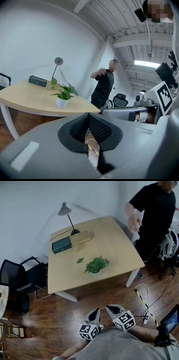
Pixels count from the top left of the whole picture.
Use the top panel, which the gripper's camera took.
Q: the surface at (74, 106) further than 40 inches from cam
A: nope
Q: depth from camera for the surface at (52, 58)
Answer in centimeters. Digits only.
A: 86.0
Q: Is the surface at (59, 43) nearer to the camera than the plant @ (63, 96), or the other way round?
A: plant @ (63, 96)
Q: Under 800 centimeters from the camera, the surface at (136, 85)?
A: yep
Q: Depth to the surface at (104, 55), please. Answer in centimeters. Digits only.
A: 143.3
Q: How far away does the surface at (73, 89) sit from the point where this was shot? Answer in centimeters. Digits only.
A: 40.4
